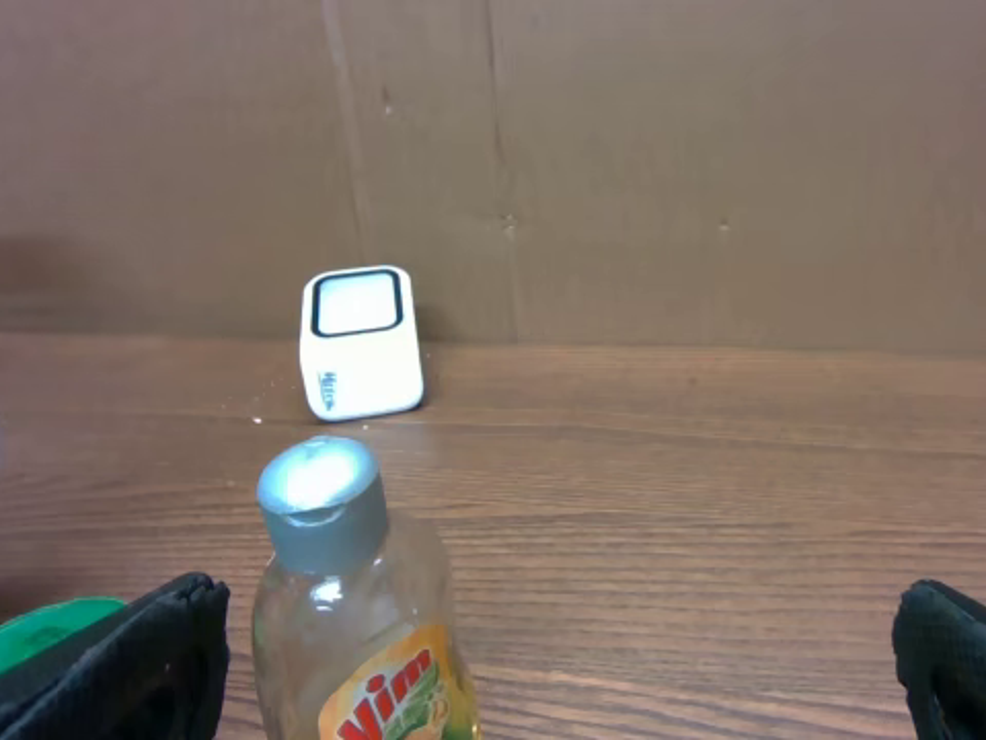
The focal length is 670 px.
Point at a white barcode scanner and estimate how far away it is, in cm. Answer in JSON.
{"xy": [362, 371], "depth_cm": 51.1}
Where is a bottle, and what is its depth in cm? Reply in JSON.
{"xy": [362, 675], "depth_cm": 17.8}
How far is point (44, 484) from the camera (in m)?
0.46
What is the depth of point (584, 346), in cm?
63.8
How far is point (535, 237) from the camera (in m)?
0.61
